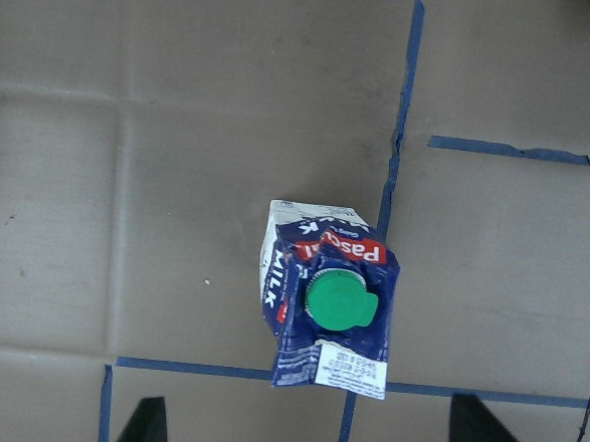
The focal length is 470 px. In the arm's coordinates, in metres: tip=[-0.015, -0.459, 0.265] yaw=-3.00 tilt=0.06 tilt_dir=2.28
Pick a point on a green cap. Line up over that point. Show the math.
Green cap: pixel (341, 303)
Going straight down, the gripper lands at: (290, 329)
Offset right in the image ≈ 0.027 m
Offset up in the image ≈ 0.012 m
Image right, in the arm's axes = (cos(yaw), sin(yaw)) = (cos(-3.00), sin(-3.00)) = (-0.990, -0.141)
Image up, in the arm's axes = (-sin(yaw), cos(yaw)) = (0.141, -0.990)
Move = offset right · image right + offset up · image up = 0.027 · (-0.990, -0.141) + 0.012 · (0.141, -0.990) = (-0.025, -0.016) m
Target = tip + move = (-0.015, -0.459) + (-0.025, -0.016) = (-0.040, -0.475) m
Distance to move = √((-0.025)² + (-0.016)²) = 0.030 m
Already lined up (within 0.02 m)? 0.030 ≥ 0.02, so no
